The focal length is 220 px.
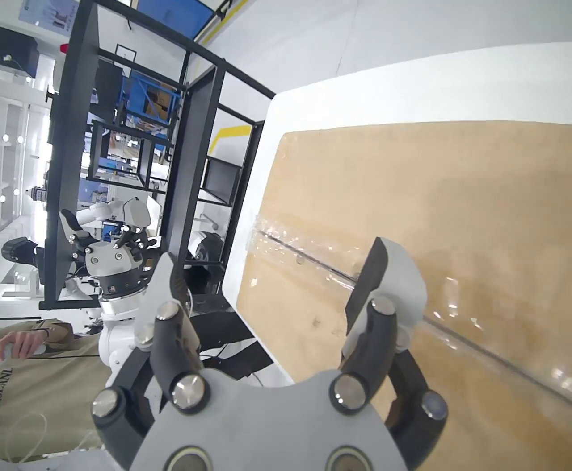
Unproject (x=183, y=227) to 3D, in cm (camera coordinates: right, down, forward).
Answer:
(-31.5, -2.2, 70.2)

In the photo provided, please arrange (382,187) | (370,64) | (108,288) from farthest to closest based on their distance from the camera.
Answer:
(370,64)
(108,288)
(382,187)

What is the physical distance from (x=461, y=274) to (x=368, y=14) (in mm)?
1521

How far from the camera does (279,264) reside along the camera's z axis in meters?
0.241

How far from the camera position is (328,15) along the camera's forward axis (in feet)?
4.026

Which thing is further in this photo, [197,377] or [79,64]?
[79,64]

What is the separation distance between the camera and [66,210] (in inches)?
13.03

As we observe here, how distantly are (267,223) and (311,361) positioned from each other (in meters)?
0.153

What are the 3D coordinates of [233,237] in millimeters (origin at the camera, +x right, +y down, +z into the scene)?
(-240, 20, 1107)

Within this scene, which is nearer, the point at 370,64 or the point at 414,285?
the point at 414,285

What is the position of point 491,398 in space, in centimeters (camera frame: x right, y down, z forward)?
(11.1, 8.5, 10.1)

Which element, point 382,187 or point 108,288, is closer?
point 382,187

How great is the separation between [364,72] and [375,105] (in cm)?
7.7

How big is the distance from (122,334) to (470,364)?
0.422m

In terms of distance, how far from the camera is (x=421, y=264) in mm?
136

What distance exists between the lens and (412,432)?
0.204ft

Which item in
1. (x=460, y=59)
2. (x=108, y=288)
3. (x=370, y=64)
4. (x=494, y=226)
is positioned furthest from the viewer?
(x=370, y=64)

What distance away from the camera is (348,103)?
1.258ft

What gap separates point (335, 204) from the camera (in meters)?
0.192

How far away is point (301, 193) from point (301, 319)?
0.127 metres

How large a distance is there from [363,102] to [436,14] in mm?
955

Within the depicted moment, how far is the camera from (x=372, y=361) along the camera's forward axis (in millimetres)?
63

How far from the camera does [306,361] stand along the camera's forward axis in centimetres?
20.0
